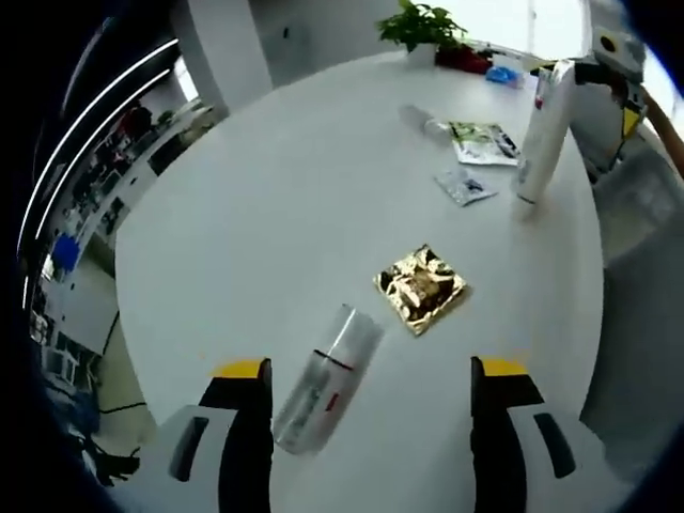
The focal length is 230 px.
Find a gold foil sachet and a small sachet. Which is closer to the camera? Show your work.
Gold foil sachet: at (420, 286), depth ≈ 18.9 cm
Small sachet: at (465, 185), depth ≈ 24.3 cm
Comparison: 18.9 < 24.3
Answer: gold foil sachet
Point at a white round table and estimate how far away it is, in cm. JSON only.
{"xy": [267, 214], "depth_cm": 27.1}
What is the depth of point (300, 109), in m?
0.488
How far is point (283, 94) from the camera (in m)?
0.661
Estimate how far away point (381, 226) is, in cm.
23.2
